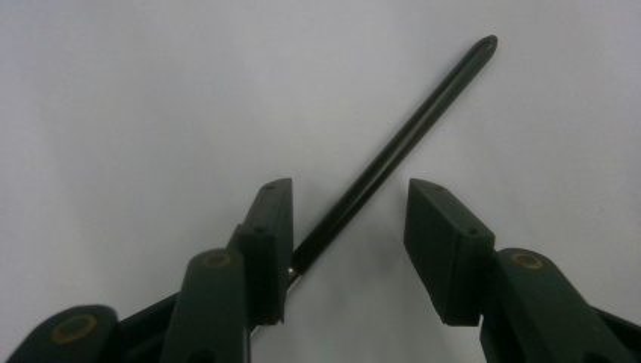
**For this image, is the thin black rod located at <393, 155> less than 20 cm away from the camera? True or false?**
True.

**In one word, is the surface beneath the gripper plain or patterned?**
Plain

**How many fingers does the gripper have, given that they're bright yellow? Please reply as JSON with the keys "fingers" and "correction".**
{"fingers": 2, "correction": "The gripper's fingers are dark, not bright yellow."}

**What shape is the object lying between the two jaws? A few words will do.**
Long, thin and straight

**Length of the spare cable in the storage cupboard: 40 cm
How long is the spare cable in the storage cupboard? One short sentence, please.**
The spare cable is 40 cm long.

